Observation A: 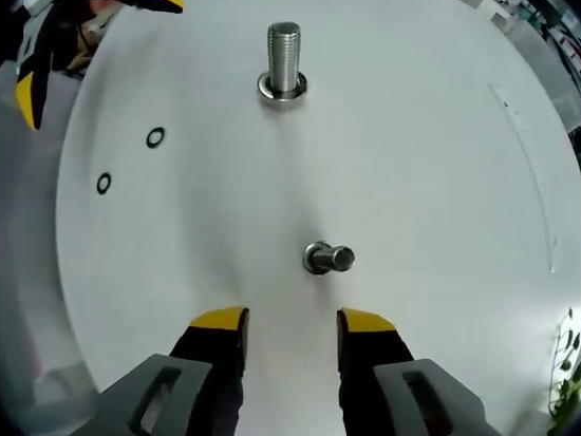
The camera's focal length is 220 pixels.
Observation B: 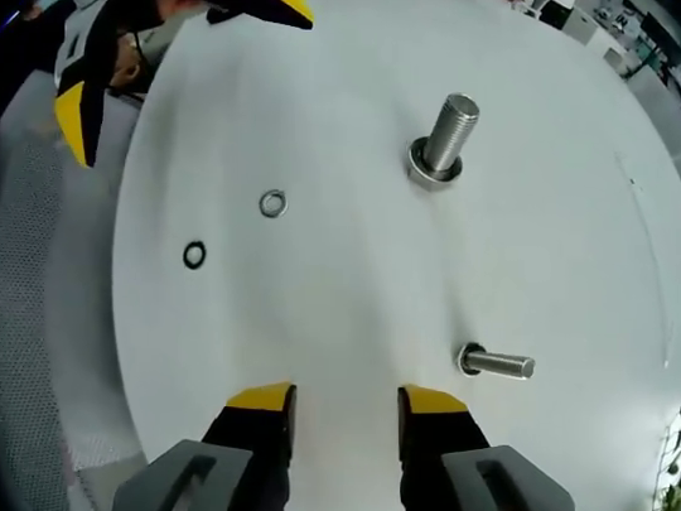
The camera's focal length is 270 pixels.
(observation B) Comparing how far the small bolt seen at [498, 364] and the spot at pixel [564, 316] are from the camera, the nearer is the small bolt seen at [498, 364].
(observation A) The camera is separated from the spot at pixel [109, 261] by 0.128m.
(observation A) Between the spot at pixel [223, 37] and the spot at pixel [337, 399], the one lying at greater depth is the spot at pixel [223, 37].
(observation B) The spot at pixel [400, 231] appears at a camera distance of 0.158m.
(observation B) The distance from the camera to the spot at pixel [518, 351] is 0.137m.
